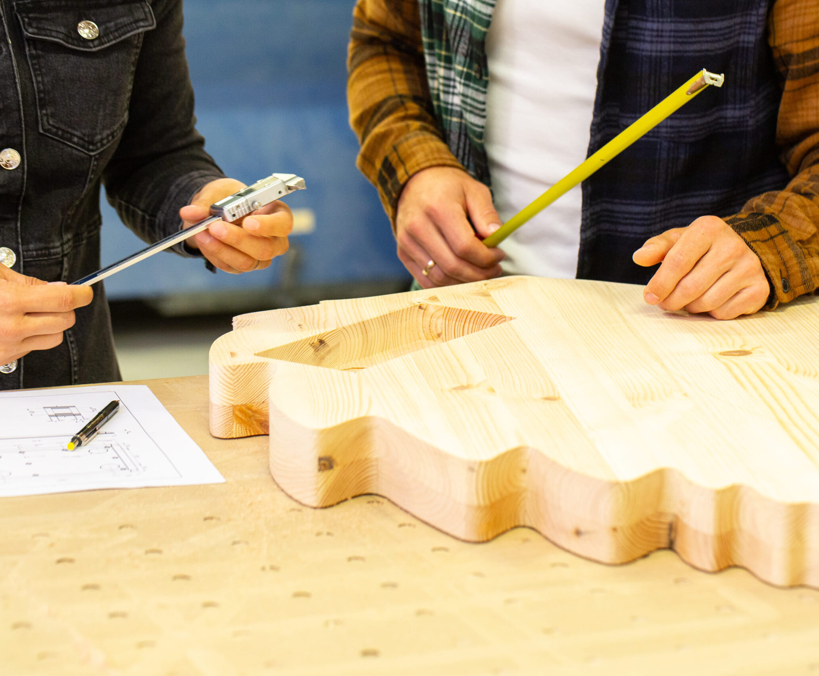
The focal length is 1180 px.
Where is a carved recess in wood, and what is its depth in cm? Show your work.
Position in the image: (386, 337)
Edges: (258, 354), (511, 317)
Size in pixels = √((511 - 258)² + (354 - 317)²) = 256 px
Physical size ≈ 19.0 cm
Depth = focal length × physical size / size in pixels = 1180 × 19.0 / 256 = 87.6 cm
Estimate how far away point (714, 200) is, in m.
1.03
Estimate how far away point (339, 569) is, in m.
0.69
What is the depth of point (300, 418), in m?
0.73
